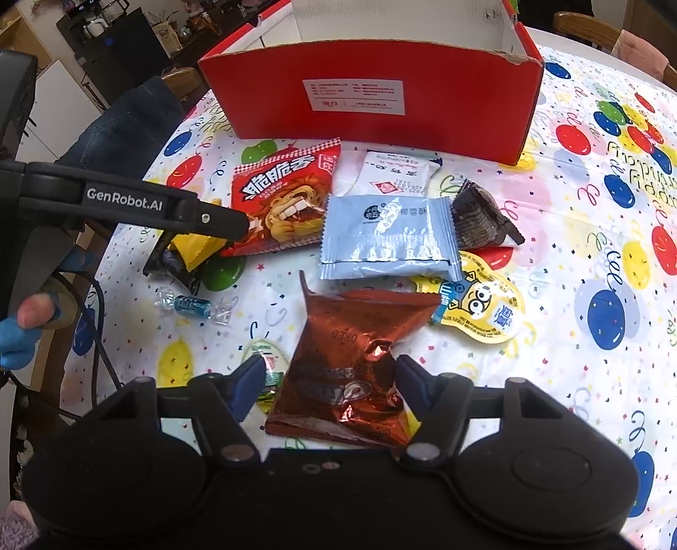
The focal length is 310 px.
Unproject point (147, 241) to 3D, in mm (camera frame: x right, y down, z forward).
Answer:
(-187, -47, 279)

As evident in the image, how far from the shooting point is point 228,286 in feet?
0.771

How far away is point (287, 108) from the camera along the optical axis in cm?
24.9

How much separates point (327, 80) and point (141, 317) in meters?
0.252

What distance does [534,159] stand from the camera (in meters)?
0.224

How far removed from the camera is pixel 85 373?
23.1 cm

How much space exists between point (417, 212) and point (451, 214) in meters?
0.023

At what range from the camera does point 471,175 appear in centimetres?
22.8

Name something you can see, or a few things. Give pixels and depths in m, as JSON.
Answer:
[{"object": "dark brown wrapper", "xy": [482, 220], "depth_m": 0.179}, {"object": "open red cardboard box", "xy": [381, 85], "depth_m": 0.198}, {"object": "blue wrapped candy", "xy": [191, 305], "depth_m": 0.226}, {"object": "light blue packet", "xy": [389, 237], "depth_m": 0.189}, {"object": "crumpled brown Oreo packet", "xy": [351, 364], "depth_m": 0.137}, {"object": "white packet", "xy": [398, 174], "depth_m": 0.226}]

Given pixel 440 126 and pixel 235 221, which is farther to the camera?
pixel 440 126

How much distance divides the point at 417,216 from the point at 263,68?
0.571 ft

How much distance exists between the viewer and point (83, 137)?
378mm

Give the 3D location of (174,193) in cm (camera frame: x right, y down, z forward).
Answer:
(-7.3, -4.3, 12.7)

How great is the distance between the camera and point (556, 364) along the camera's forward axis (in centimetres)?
16.1

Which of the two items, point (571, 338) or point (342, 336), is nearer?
point (342, 336)

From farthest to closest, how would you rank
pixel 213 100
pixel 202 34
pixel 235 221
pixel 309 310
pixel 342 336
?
pixel 202 34
pixel 213 100
pixel 235 221
pixel 309 310
pixel 342 336

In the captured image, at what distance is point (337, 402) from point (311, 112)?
235mm

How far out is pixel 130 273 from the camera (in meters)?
0.268
